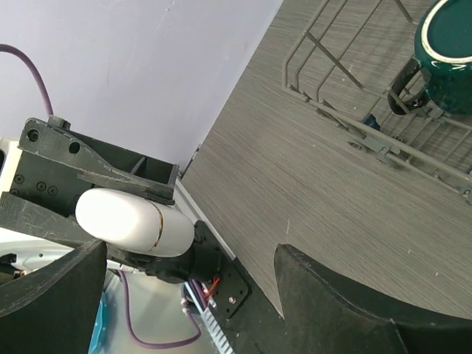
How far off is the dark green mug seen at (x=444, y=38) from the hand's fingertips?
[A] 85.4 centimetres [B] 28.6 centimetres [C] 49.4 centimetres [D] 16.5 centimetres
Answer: B
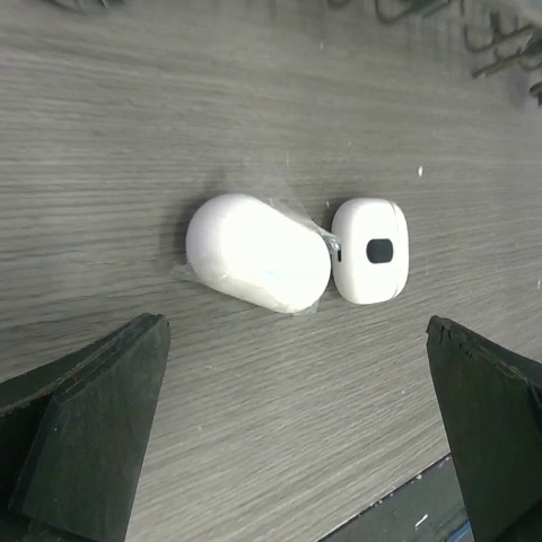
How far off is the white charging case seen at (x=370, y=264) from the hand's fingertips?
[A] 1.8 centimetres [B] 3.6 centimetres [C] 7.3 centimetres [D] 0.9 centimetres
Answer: C
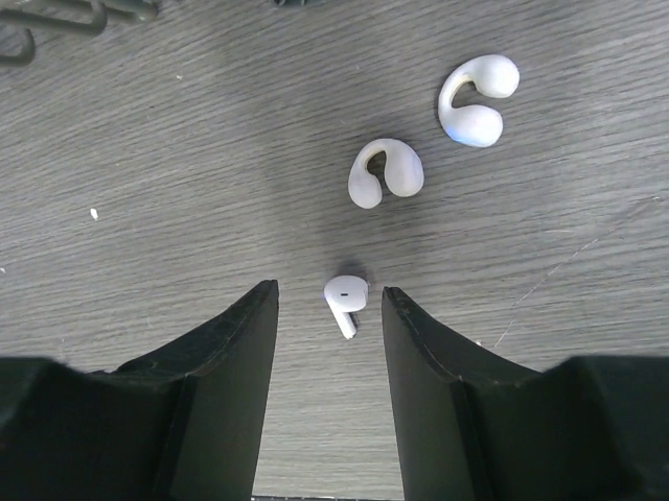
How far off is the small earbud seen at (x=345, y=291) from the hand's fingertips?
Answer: 1.6 centimetres
